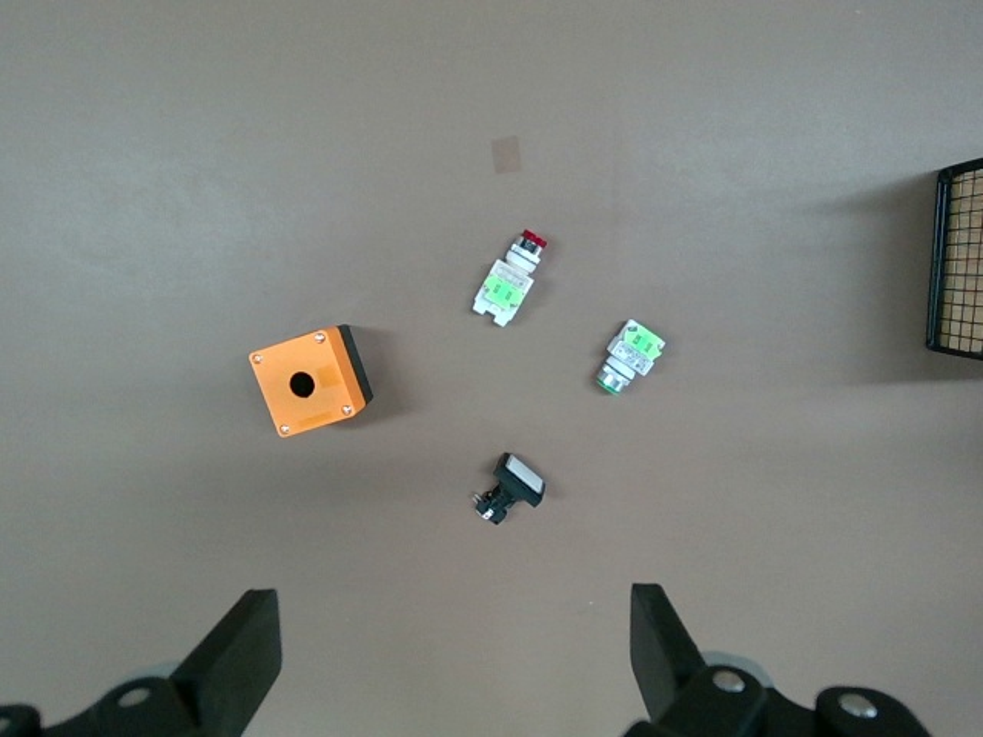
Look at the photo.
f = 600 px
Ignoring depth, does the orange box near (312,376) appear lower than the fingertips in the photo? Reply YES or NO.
NO
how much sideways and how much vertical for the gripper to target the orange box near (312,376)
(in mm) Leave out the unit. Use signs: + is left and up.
[142, 32]
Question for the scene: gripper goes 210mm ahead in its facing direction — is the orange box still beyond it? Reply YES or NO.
YES
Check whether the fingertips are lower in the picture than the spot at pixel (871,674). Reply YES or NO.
NO
